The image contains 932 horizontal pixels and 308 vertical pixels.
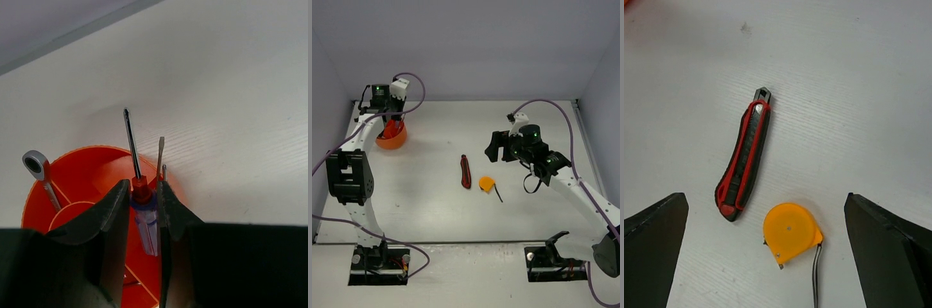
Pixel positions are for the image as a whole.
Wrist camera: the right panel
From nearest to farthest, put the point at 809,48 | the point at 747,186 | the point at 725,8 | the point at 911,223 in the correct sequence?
the point at 911,223, the point at 747,186, the point at 809,48, the point at 725,8

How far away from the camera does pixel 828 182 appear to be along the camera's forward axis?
338 mm

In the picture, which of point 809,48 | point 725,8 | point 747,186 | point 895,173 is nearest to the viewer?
point 895,173

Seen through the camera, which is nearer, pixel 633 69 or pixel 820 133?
pixel 820 133

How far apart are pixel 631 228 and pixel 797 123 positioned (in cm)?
28.0

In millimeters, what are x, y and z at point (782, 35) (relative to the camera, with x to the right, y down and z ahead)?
(6, -148, 384)

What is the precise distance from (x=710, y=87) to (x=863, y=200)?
0.32 m

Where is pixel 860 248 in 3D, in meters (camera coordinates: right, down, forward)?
(0.033, 0.038, 0.124)

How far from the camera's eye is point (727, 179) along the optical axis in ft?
1.16

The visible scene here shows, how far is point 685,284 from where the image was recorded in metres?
0.36

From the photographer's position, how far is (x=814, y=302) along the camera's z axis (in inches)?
12.51

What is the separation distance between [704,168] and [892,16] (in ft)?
0.93

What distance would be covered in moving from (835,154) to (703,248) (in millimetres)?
192

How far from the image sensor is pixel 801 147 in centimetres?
35.3

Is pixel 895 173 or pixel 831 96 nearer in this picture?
pixel 895 173

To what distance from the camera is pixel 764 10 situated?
397 millimetres

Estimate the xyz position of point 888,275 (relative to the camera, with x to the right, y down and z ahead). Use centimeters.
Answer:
(3.4, 3.7, 9.6)

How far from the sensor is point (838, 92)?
352 mm

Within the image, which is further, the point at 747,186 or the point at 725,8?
the point at 725,8

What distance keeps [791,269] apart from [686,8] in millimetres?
376

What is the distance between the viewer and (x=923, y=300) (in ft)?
0.24

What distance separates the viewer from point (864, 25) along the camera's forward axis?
35.7cm

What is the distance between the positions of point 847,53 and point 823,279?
0.826 ft
